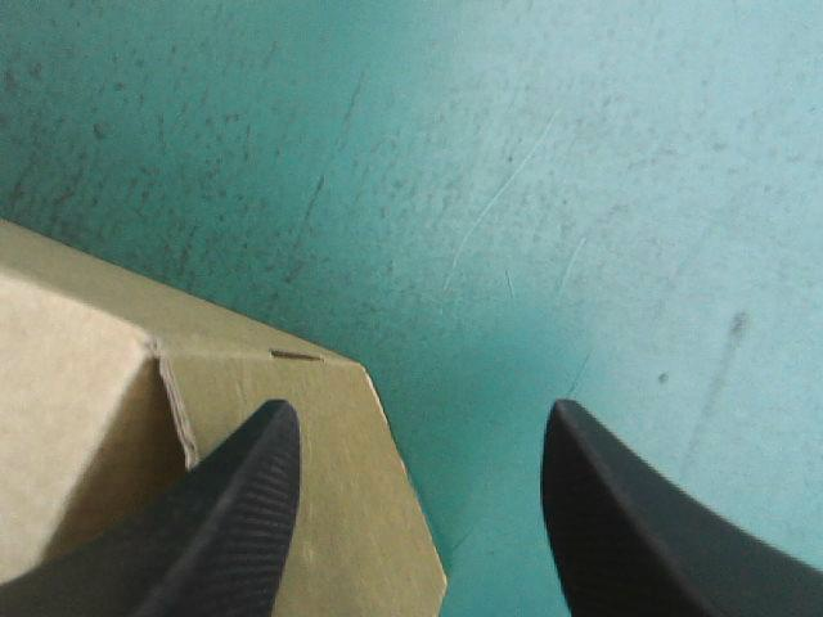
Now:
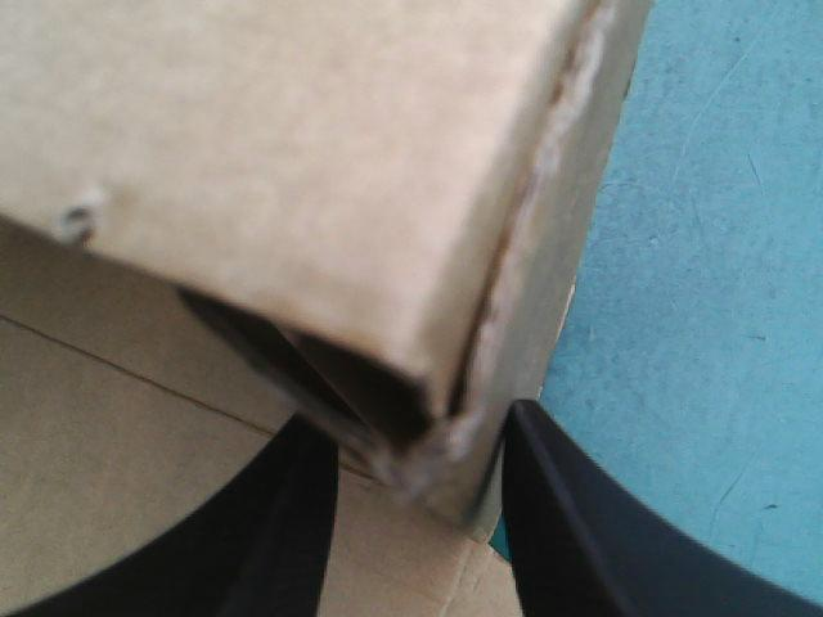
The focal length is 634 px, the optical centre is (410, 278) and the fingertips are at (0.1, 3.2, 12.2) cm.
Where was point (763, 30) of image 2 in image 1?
[533, 150]
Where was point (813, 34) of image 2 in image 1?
[575, 156]
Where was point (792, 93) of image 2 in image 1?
[550, 213]
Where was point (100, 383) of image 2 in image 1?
out of view
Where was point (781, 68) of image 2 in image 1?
[543, 190]
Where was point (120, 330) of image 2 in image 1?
out of view
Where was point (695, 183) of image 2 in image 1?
[461, 293]
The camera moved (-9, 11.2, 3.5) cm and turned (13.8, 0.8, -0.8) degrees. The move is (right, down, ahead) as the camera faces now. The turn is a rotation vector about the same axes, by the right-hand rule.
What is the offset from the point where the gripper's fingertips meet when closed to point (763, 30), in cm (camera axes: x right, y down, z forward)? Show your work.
Match in image 1: (533, 150)
Lens distortion: small
Without the rotation = (533, 150) rotated by (-13.8, -0.8, 0.8) degrees = (522, 306)
Parallax in y = 306 - 30 = 276 px
Pixels from centre = 306 - 278 = 28 px
Depth = (focal length × move down - pixels from centre × move ahead) / parallax = (634 × 11.2 - 28 × 3.5) / 276 = (7100.8 - 98) / 276 = 7002.8 / 276 = 25.4 cm
Right of the camera = (x - centre x) × depth / focal length = (763 - 410) × 25.4 / 634 = 14.1 cm
Down from the camera = (y - centre y) × depth / focal length = (30 - 278) × 25.4 / 634 = -9.9 cm
From the fingertips = (right, down, depth) - fingertips = (14.1, -9.9, 25.4) - (0.1, 3.2, 12.2) = (14.0, -13.1, 13.2) cm
Between the fingers? no
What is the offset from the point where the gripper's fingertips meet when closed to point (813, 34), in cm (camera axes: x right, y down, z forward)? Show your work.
Match in image 1: (575, 156)
Lens distortion: small
Without the rotation = (575, 156) rotated by (-13.8, -0.8, 0.8) degrees = (564, 313)
Parallax in y = 313 - 34 = 279 px
Pixels from centre = 313 - 278 = 35 px
Depth = (focal length × move down - pixels from centre × move ahead) / parallax = (634 × 11.2 - 35 × 3.5) / 279 = (7100.8 - 122.5) / 279 = 6978.3 / 279 = 25.0 cm
Right of the camera = (x - centre x) × depth / focal length = (813 - 410) × 25.0 / 634 = 15.9 cm
Down from the camera = (y - centre y) × depth / focal length = (34 - 278) × 25.0 / 634 = -9.6 cm
From the fingertips = (right, down, depth) - fingertips = (15.9, -9.6, 25.0) - (0.1, 3.2, 12.2) = (15.8, -12.8, 12.8) cm
Between the fingers? no
